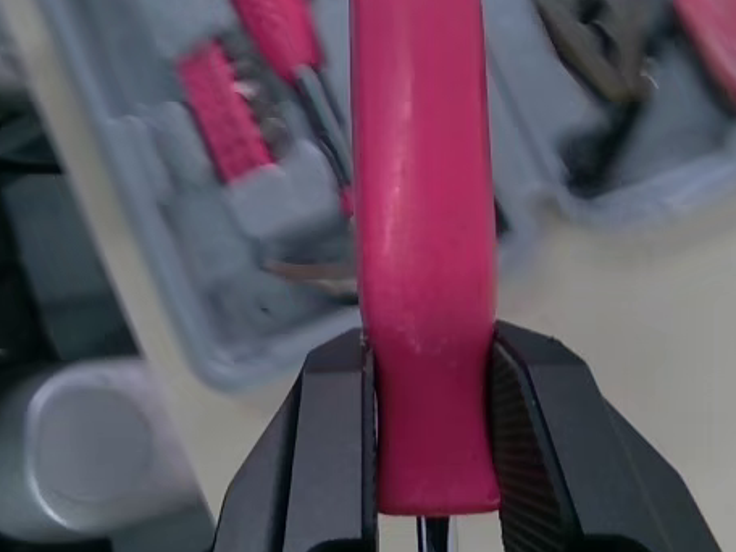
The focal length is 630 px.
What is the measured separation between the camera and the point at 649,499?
6.2 centimetres

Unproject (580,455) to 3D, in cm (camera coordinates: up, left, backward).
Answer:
(-1.8, -2.2, -6.5)

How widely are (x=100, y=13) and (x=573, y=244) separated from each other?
6.94 inches

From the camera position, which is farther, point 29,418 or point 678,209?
point 29,418

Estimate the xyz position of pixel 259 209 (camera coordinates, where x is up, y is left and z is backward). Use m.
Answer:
(0.022, 0.036, -0.209)

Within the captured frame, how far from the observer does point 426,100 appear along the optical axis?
9.3 centimetres

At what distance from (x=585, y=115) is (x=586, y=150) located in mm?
11

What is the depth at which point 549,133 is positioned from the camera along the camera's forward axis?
18.9 centimetres

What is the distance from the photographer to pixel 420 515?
0.086 m

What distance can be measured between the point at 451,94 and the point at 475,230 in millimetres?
20

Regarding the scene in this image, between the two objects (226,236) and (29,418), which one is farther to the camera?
(29,418)

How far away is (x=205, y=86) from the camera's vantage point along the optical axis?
0.688 ft

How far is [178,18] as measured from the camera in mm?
213

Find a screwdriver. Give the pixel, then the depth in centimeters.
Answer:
(423,220), 9.1 centimeters

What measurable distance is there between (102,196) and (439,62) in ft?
0.589

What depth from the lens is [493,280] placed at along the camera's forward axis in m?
0.092

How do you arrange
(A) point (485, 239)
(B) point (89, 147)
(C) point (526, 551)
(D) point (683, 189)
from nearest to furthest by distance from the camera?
(C) point (526, 551), (A) point (485, 239), (D) point (683, 189), (B) point (89, 147)

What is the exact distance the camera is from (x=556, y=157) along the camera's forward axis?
0.189 meters
